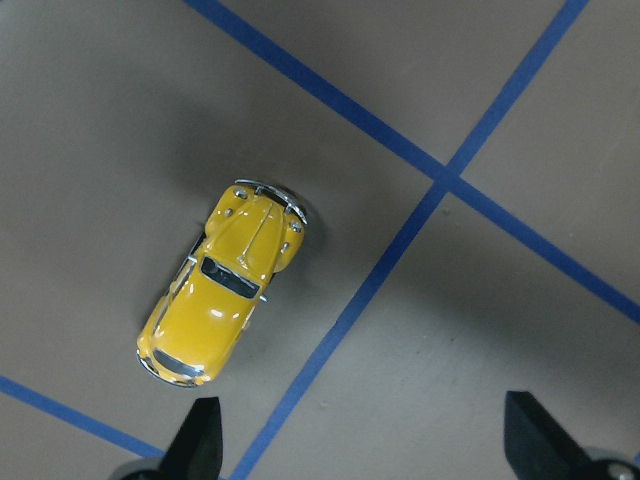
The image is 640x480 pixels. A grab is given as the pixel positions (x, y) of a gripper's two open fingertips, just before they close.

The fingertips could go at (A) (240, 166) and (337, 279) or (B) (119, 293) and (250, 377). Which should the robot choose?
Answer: B

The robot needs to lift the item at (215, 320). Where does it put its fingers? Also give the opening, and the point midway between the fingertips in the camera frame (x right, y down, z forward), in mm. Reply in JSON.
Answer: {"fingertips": [[162, 257], [268, 314]], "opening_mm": 66, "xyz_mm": [-58, 25, 256]}

